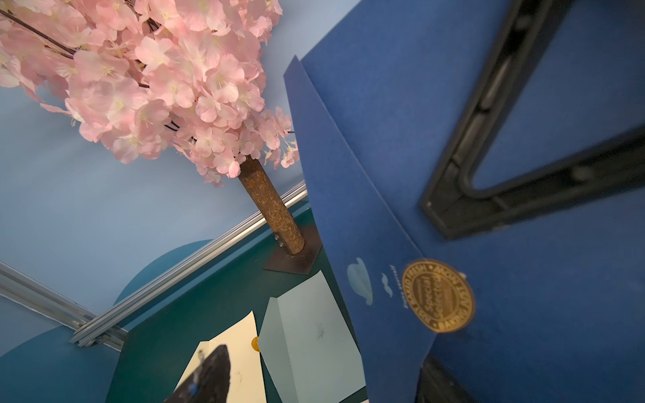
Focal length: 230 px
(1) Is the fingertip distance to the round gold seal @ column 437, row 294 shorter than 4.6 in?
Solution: Yep.
